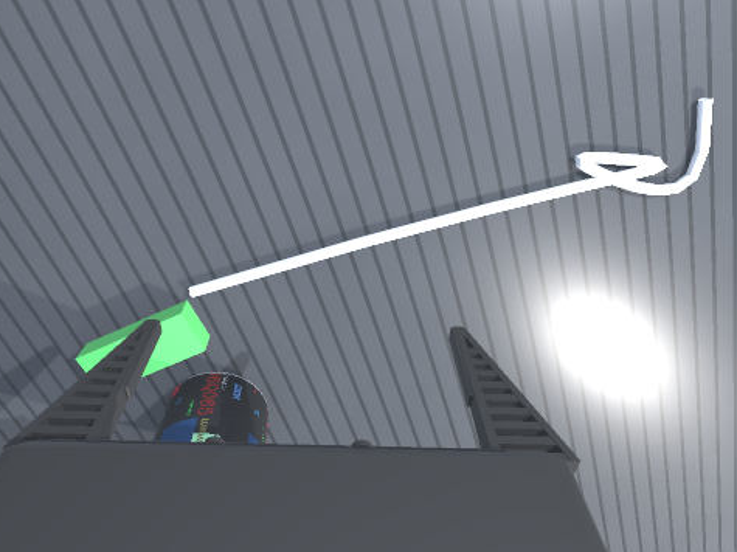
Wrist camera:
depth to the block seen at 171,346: 27.3 cm.
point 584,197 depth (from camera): 28.7 cm.
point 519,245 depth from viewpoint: 29.5 cm.
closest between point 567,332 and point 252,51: Point 252,51.
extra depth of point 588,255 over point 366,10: 7.4 cm.
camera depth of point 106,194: 24.8 cm.
